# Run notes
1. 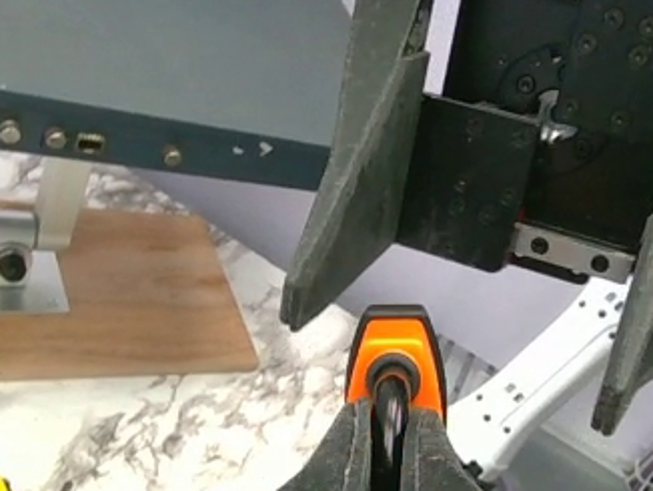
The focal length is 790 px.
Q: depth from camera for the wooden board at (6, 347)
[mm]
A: Looks like 699 millimeters.
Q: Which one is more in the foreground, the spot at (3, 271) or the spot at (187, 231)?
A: The spot at (3, 271), it seems.
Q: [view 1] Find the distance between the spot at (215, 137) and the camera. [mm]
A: Roughly 518 millimeters from the viewpoint.
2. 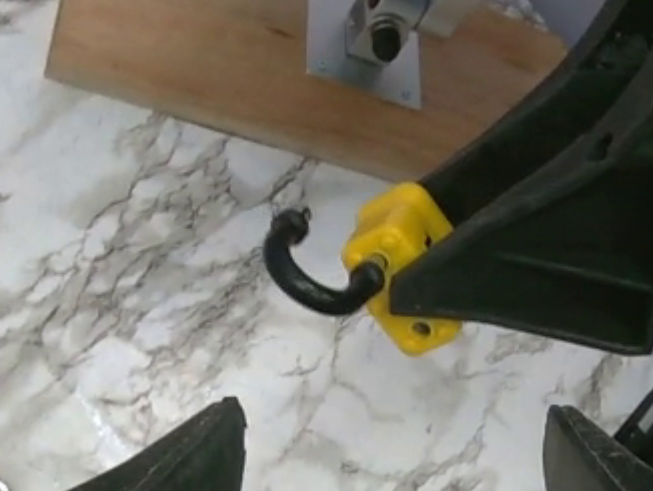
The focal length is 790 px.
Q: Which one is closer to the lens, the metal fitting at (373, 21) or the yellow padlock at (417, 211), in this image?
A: The yellow padlock is in front.
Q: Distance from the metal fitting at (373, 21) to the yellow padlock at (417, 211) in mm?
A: About 382 millimeters, straight-line.
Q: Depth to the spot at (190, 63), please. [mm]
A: That's 576 millimeters.
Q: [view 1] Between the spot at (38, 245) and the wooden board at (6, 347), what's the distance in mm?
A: About 95 millimeters.
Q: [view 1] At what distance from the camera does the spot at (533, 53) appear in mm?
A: Estimated at 238 millimeters.
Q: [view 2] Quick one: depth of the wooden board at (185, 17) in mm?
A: I'd say 592 millimeters.
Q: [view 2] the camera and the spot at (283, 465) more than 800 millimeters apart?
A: no
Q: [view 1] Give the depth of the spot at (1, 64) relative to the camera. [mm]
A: 470 millimeters from the camera.
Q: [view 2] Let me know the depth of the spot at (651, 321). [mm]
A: The camera is 212 millimeters from the spot at (651, 321).
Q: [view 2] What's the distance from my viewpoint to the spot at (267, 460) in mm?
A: Estimated at 479 millimeters.
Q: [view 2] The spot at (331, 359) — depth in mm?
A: That's 529 millimeters.
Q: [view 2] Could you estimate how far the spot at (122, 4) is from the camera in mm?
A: It's 573 millimeters away.
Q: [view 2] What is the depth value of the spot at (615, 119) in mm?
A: About 198 millimeters.
